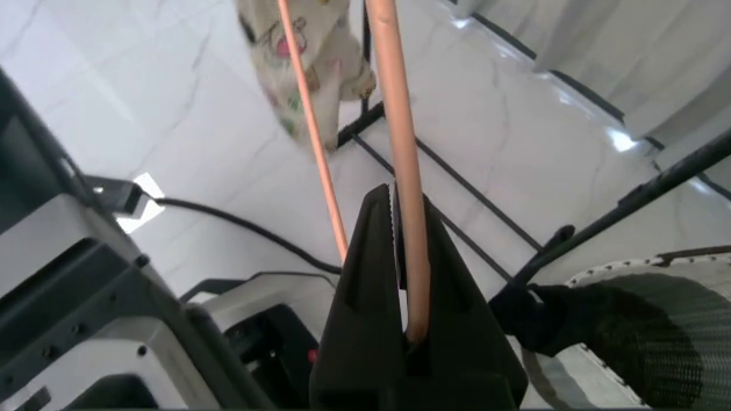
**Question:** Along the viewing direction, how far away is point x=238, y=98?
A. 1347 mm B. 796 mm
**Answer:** A.

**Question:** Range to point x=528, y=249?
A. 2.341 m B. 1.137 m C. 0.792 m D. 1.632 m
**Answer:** B.

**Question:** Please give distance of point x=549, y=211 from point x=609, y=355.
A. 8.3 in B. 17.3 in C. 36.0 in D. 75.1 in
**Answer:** B.

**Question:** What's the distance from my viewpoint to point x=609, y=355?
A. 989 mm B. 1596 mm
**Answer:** A.

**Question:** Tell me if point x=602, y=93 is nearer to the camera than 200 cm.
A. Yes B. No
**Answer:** A.

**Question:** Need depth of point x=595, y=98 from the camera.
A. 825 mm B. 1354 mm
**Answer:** B.

